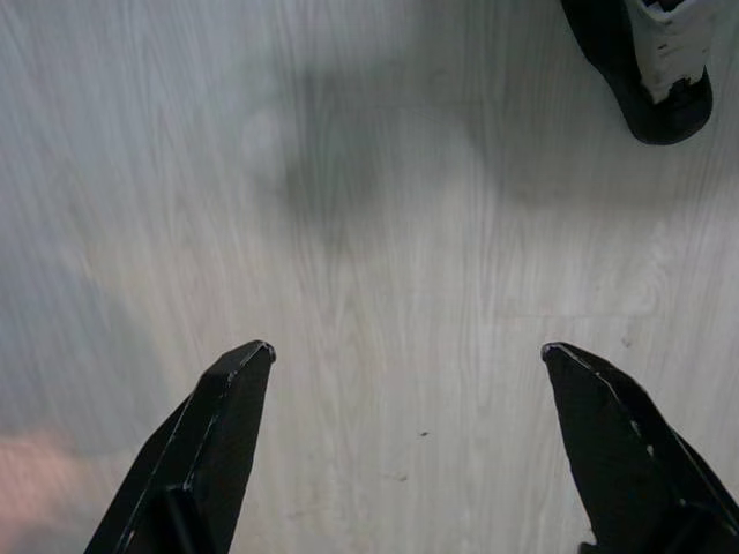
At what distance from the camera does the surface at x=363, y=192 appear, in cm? Depth: 47 cm.
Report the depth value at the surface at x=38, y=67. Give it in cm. Depth: 45 cm.
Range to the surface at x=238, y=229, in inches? The depth is 19 in.
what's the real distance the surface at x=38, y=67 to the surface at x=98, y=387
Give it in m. Around 0.38 m, point to point.
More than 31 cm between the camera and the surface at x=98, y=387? yes
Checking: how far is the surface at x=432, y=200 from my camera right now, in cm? Somewhere near 46 cm.
